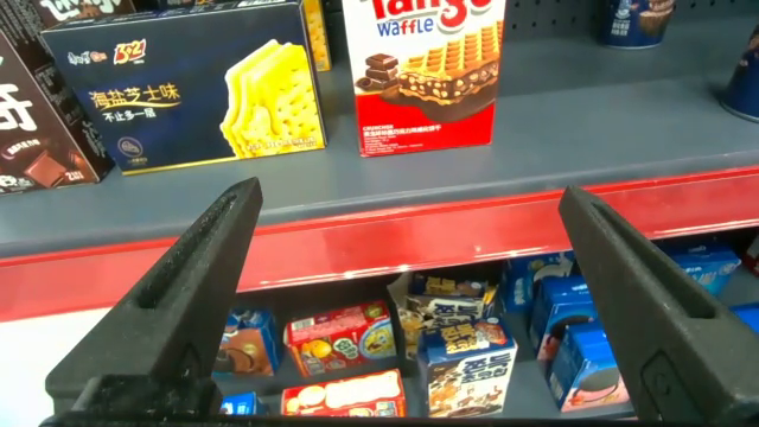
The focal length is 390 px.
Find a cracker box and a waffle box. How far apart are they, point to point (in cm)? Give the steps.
Cracker box: pixel (196, 99), depth ≈ 27.7 cm
Waffle box: pixel (425, 43), depth ≈ 24.2 cm
Gap across the image ≈ 16.2 cm
Depth gap = 27.7 - 24.2 = 3.5 cm
Total distance = √(gap across the image² + depth gap²) = √(16.2² + 3.5²) = 16.6 cm
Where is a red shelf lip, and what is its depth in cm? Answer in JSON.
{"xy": [412, 237], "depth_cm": 25.2}
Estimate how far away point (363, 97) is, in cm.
26.3
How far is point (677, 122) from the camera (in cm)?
30.3
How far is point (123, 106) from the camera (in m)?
0.278
